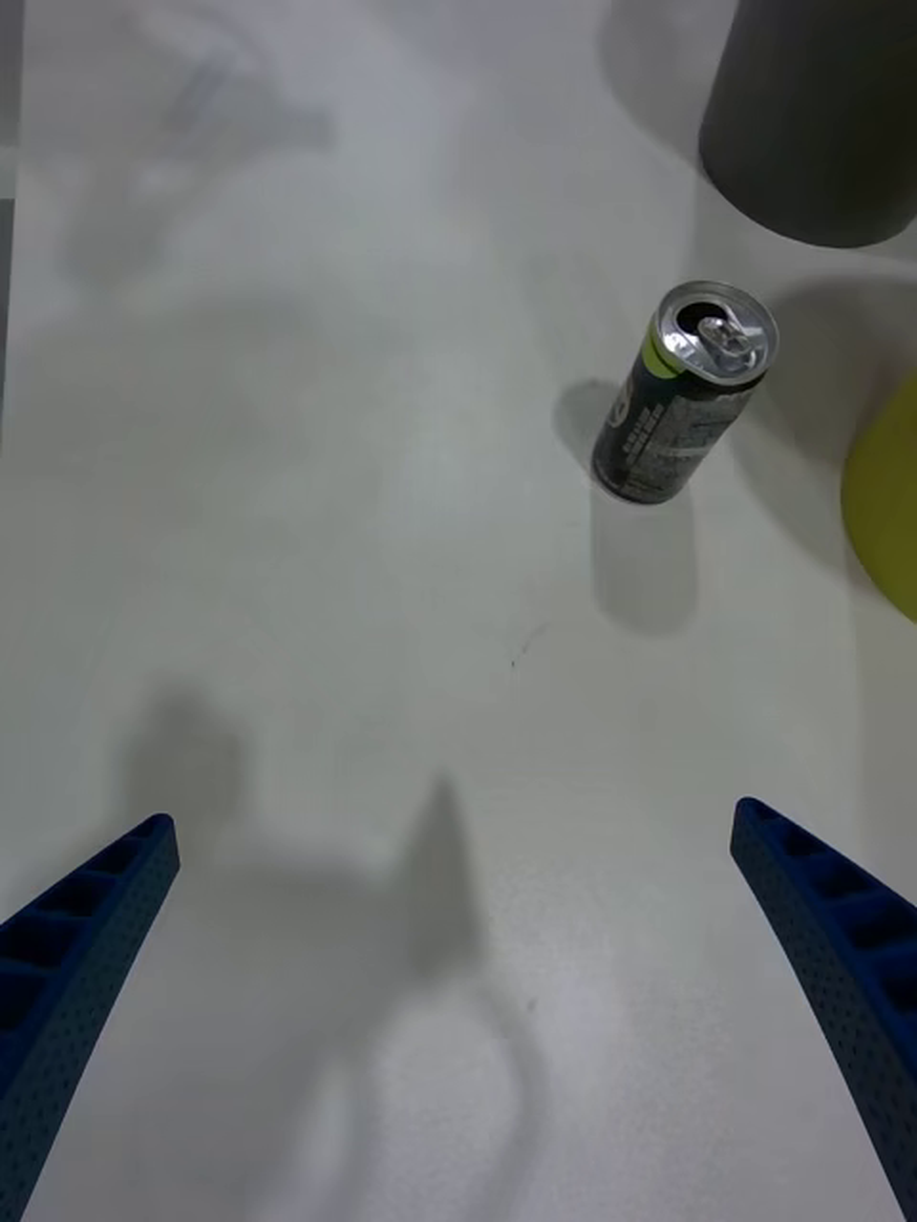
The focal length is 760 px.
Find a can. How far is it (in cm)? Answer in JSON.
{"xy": [698, 358], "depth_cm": 29.7}
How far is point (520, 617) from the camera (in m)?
0.359
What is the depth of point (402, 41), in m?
0.497
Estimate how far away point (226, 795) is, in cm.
31.6
